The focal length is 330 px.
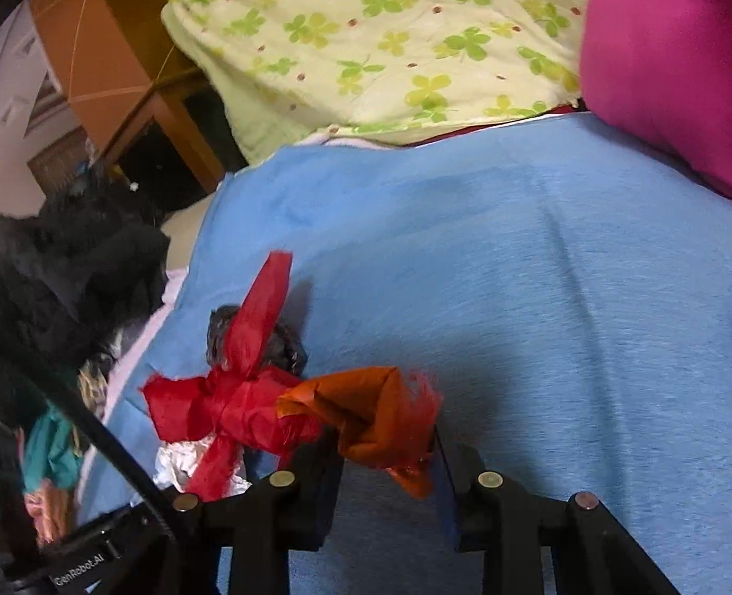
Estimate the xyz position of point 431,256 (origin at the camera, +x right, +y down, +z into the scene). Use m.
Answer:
(0.050, -0.032, 0.247)

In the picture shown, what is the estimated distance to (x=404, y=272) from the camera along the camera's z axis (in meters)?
0.247

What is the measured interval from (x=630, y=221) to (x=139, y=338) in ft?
2.305

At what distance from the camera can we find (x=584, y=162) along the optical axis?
0.866 ft

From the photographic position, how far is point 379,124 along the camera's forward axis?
0.580 m

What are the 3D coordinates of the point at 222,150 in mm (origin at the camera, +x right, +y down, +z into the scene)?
(-424, -441, 830)

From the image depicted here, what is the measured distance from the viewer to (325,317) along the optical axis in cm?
25.1

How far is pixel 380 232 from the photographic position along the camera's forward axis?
313mm

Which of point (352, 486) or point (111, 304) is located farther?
point (111, 304)

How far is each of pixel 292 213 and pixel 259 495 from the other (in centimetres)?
42.8

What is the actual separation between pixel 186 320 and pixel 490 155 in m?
0.443

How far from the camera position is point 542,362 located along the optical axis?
0.463 ft

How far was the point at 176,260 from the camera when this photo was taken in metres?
0.605

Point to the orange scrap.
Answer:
[377,414]

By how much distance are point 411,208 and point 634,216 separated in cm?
21.3

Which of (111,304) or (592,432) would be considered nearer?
(592,432)

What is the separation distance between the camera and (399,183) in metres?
0.391
